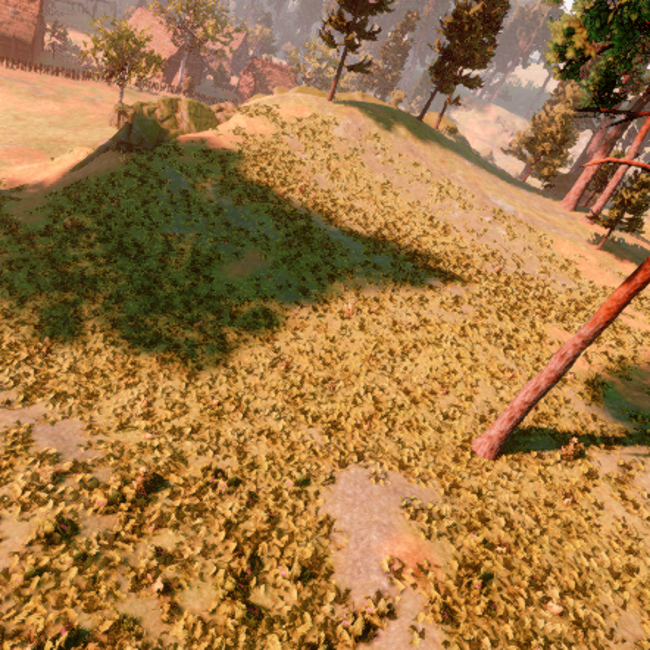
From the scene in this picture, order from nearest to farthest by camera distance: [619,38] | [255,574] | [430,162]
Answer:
[619,38] < [255,574] < [430,162]

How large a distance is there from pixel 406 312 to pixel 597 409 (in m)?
8.38

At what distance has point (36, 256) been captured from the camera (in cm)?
2242

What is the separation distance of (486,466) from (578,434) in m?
4.30

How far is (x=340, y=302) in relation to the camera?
2208 centimetres

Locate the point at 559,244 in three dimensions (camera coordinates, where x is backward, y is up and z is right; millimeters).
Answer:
(-34861, 6167, 17535)

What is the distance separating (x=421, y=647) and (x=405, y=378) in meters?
9.94

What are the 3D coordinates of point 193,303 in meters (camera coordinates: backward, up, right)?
(-21.58, 1.10, -6.04)

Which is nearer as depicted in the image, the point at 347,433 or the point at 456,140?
the point at 347,433

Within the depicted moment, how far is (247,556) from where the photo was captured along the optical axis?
11279 mm

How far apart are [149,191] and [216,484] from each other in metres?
18.6

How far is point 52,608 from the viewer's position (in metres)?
9.44

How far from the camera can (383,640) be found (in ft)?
33.9

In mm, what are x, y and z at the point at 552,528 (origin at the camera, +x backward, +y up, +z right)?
(-14423, -5802, 6601)

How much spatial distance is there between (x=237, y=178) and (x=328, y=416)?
1710 cm

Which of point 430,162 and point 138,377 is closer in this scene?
point 138,377

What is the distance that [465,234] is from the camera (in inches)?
1293

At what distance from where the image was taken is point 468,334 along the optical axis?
2097 cm

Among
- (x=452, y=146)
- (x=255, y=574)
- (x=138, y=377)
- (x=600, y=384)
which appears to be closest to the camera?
(x=255, y=574)

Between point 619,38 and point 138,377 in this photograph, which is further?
point 138,377

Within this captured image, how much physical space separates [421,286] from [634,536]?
12.9 meters

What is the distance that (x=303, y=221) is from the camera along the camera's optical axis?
27.4 m

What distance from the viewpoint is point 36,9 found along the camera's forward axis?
59.0 metres
